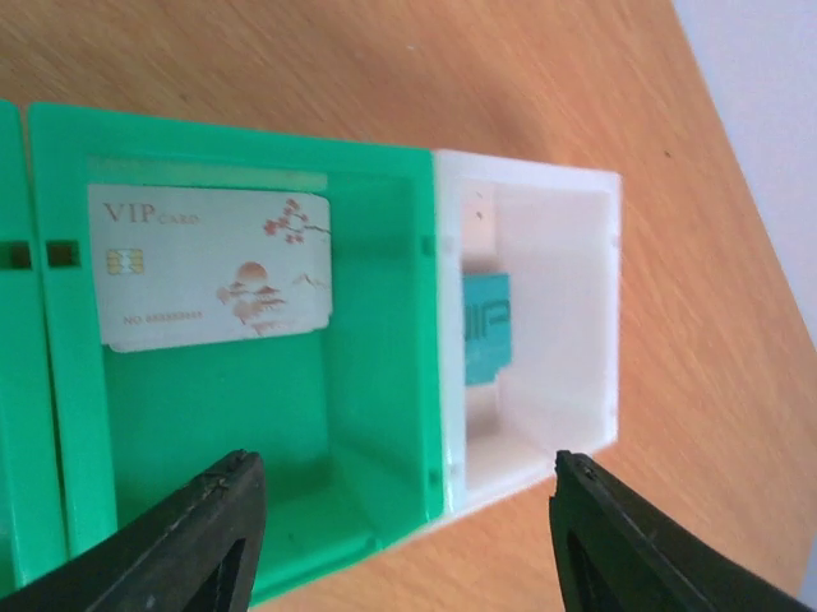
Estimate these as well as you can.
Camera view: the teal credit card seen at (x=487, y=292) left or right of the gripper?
right
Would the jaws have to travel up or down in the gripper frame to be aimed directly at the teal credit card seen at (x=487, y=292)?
down
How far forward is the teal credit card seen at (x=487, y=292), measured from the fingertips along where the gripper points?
approximately 7.7in
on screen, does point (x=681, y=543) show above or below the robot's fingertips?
below
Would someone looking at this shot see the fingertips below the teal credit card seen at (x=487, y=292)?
yes
